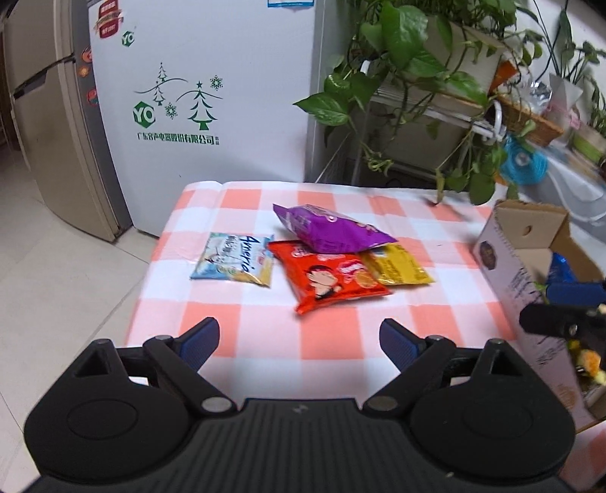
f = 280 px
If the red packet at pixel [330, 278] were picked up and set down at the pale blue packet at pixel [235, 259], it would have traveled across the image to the left.
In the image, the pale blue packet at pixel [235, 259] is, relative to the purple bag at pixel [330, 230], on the left.
